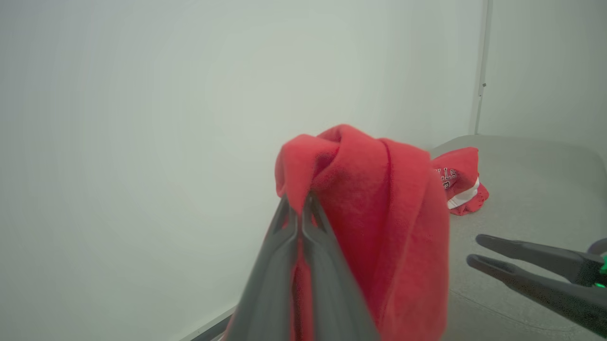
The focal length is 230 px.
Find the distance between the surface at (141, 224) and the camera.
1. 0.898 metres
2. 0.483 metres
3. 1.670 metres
2. 0.483 metres

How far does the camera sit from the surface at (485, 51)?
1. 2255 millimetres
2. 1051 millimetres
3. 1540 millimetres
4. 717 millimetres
2. 1051 millimetres

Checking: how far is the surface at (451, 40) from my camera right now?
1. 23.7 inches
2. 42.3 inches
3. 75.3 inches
2. 42.3 inches

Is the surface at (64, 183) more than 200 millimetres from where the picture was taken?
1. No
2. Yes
2. Yes

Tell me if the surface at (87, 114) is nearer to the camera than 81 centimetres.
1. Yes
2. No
1. Yes

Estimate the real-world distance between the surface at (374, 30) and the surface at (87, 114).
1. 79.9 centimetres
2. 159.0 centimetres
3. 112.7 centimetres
1. 79.9 centimetres

